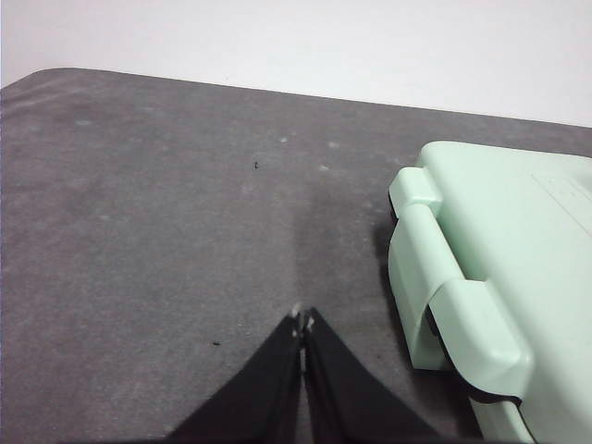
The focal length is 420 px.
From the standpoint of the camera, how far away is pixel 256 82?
67.2 centimetres

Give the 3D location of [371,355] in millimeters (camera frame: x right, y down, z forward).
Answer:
(42, 81, 256)

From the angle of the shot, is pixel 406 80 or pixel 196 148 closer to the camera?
pixel 196 148

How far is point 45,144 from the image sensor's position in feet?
1.406

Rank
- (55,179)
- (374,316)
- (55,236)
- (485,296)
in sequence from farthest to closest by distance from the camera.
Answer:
(55,179) > (55,236) > (374,316) > (485,296)

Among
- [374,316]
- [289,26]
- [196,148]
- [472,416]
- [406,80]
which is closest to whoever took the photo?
[472,416]

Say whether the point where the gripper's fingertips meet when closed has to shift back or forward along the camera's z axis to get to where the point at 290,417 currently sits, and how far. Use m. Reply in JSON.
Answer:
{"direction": "back", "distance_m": 0.024}

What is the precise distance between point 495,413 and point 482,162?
0.603 ft

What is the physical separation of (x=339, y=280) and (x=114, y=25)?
55.0cm

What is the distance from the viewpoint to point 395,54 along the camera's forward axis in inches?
25.57

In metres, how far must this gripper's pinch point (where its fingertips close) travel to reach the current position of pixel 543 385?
0.108

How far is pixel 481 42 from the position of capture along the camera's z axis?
640mm

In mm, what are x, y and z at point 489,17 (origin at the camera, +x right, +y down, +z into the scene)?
(274, -302, 621)

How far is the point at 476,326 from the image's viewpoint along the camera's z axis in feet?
0.610

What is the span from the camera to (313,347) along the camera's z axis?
97mm

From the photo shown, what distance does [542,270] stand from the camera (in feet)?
0.682

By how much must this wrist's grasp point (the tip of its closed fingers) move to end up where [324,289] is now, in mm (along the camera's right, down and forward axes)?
(14, 19, 176)

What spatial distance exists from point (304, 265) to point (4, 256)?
0.209 metres

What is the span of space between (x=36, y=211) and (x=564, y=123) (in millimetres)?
770

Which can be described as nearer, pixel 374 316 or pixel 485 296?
pixel 485 296

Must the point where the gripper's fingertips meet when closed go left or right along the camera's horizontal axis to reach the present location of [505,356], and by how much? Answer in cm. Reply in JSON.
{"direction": "right", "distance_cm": 8.2}

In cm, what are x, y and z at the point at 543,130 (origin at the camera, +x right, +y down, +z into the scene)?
(38.5, -14.7, 67.7)

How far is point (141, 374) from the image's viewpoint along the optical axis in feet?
0.744

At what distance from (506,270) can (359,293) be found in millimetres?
114

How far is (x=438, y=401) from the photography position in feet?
0.768

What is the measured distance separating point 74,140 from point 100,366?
30.4 cm

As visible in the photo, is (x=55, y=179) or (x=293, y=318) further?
(x=55, y=179)
